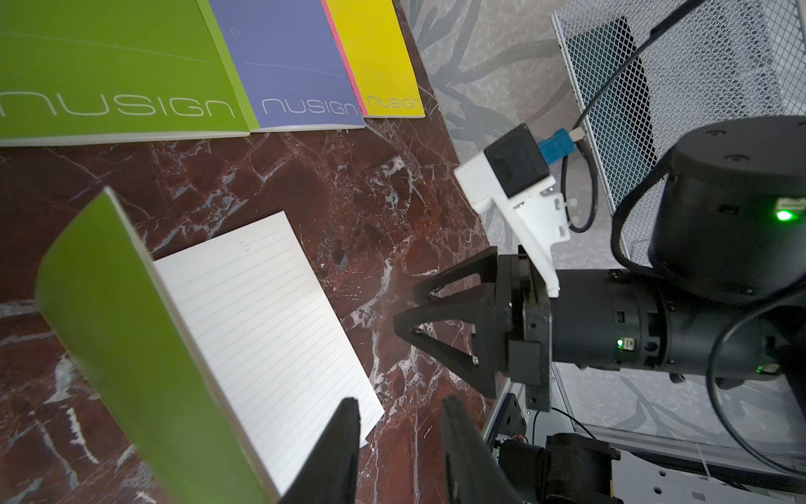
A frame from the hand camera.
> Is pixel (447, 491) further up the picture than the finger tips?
No.
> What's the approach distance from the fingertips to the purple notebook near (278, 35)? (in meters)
Moving straight along its axis, the tool tip reaches the level of the purple notebook near (278, 35) after 0.28 meters.
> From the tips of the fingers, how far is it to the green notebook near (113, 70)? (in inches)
From the end effector fingertips to the green notebook near (113, 70) it is 10 inches.
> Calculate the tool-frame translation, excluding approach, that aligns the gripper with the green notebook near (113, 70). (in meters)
Aligning the claw with the green notebook near (113, 70) in the gripper frame takes 0.19 meters left and 0.10 meters up.
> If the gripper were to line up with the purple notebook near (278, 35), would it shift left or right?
To bring the tool in line with the purple notebook near (278, 35), nudge it left.
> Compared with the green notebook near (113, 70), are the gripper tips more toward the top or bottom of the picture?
The gripper tips are nearer the bottom of the picture than the green notebook near (113, 70).
